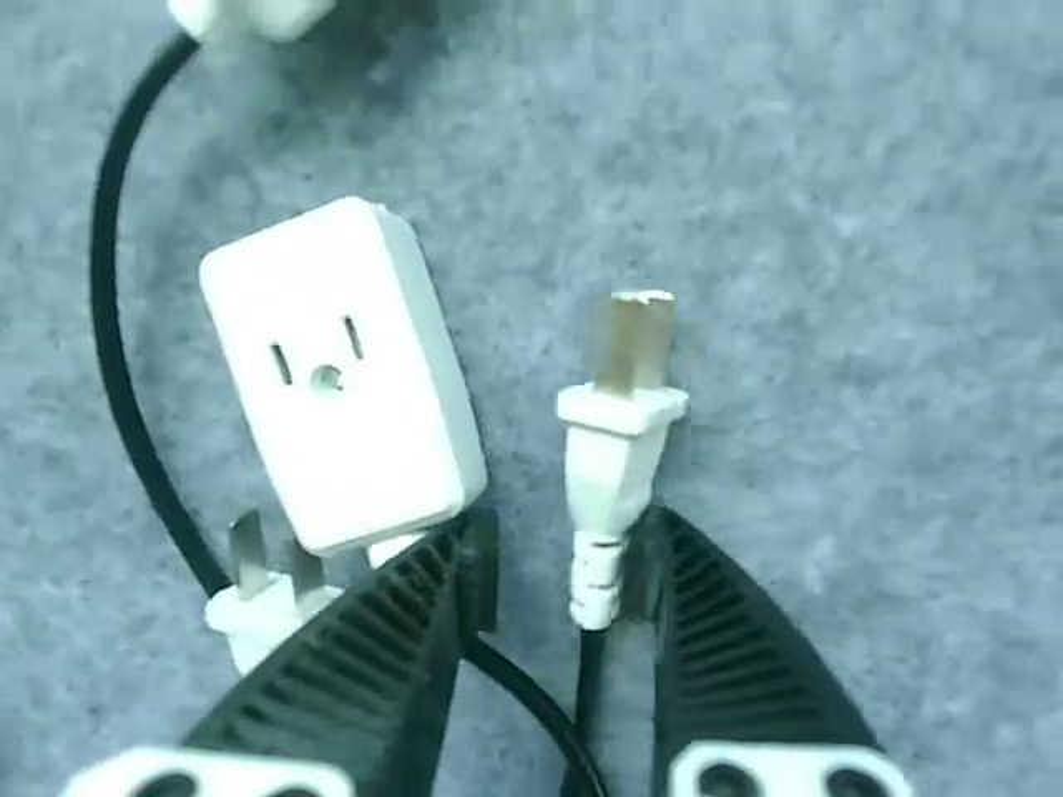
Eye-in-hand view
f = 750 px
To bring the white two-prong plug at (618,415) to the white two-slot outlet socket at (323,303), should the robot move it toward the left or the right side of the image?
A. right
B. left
B
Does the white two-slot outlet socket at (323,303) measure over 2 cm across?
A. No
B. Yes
B
